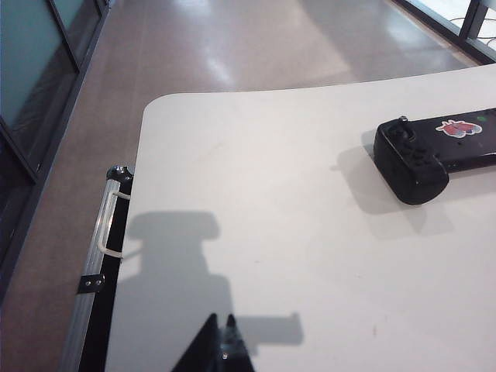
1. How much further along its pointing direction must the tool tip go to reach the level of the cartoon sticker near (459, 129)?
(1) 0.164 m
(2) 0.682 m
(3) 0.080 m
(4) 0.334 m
4
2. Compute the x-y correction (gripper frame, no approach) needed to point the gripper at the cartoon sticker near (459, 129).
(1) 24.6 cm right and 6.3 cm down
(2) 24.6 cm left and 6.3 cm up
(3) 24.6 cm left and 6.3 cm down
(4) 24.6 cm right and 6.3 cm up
1
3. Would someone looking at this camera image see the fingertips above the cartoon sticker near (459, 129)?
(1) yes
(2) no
2
